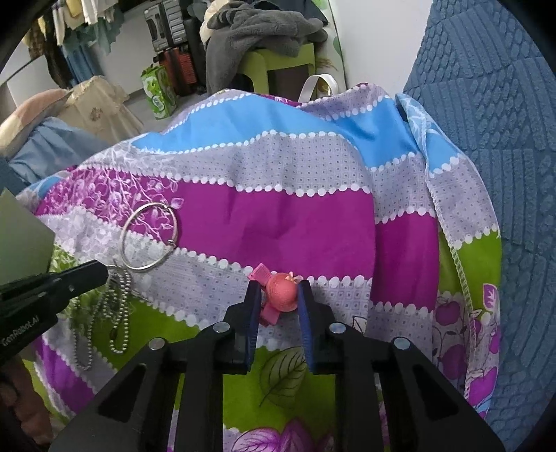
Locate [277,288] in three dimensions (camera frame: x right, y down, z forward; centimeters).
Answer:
(0.1, 3.2, 12.0)

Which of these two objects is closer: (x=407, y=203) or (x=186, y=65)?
(x=407, y=203)

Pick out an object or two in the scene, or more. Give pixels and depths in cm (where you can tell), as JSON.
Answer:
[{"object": "green stool", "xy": [275, 64], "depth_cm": 43.0}, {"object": "pink hair clip", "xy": [280, 296], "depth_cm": 11.8}, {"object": "striped floral cloth", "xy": [278, 216], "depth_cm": 15.8}, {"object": "blue quilted cover", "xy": [487, 122]}]

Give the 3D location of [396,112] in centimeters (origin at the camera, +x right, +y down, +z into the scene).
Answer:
(10.6, -10.5, 14.5)

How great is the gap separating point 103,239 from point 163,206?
3.12 inches

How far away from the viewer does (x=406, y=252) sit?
11.8 centimetres

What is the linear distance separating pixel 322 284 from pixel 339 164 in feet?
0.304

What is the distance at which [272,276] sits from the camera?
0.129 m

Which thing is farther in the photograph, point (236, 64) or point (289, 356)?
point (236, 64)

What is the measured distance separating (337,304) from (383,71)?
0.469m

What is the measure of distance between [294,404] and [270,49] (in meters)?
0.622

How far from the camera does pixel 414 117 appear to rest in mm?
127

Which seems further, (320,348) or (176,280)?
(176,280)

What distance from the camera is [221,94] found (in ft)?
0.723

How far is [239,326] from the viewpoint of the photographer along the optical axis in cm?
8.2

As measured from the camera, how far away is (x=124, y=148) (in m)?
0.200

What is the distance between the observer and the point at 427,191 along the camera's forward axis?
0.122 m

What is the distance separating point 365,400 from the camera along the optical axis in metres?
0.042
